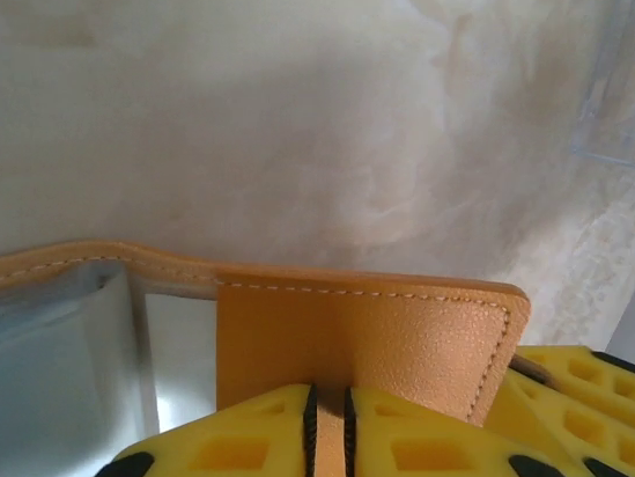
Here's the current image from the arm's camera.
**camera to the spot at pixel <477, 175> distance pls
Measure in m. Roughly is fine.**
0.17 metres

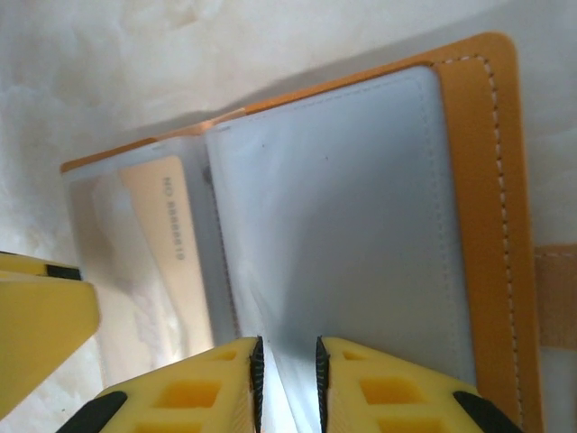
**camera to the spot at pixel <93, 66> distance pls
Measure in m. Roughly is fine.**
0.13 metres

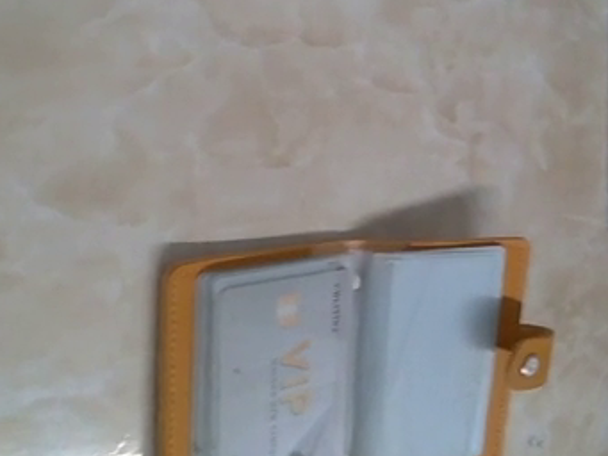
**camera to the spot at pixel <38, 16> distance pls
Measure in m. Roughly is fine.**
0.19 metres

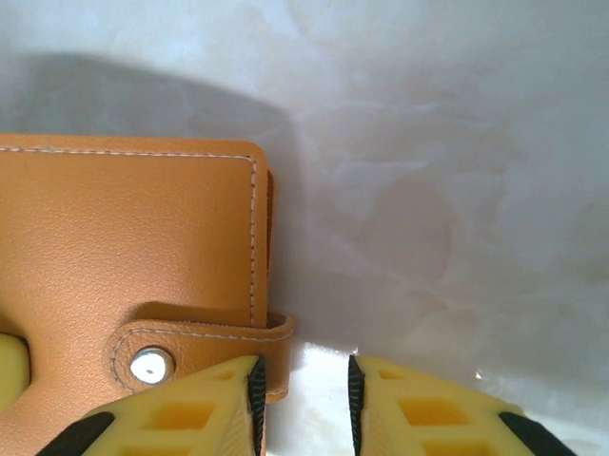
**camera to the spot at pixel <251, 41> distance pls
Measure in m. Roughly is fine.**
0.09 metres

